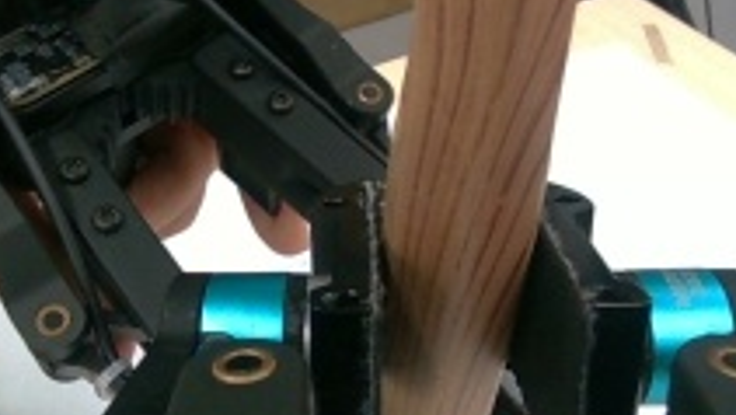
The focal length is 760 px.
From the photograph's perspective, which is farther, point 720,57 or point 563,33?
point 720,57

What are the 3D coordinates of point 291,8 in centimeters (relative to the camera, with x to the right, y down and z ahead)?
(-1.6, -4.0, 15.4)

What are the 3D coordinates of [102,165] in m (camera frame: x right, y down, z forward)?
(-0.046, -0.007, 0.131)

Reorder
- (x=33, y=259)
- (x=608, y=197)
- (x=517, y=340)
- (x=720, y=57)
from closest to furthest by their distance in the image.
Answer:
(x=517, y=340) < (x=33, y=259) < (x=608, y=197) < (x=720, y=57)

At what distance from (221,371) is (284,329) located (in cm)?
1.4

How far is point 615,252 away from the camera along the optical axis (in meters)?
0.440

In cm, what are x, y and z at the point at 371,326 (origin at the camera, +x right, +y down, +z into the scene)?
(0.0, 1.2, 7.5)

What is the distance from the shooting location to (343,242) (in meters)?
0.086

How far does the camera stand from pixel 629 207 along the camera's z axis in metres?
0.467

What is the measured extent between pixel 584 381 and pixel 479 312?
1.6cm

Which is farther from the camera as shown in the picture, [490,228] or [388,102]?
[388,102]

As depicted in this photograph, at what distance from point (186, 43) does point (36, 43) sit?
2.8 cm

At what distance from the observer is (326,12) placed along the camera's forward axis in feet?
6.278

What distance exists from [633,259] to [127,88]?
1.156ft

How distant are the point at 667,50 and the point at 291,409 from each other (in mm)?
626

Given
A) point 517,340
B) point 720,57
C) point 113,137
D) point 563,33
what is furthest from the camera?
point 720,57

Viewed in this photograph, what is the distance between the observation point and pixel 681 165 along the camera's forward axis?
0.491 metres

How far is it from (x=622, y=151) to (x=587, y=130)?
0.104ft

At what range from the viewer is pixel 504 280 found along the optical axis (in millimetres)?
87

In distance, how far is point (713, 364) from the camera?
6.7cm

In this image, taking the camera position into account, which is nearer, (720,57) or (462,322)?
(462,322)

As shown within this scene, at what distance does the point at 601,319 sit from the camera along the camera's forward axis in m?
0.073

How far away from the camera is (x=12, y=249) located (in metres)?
0.119
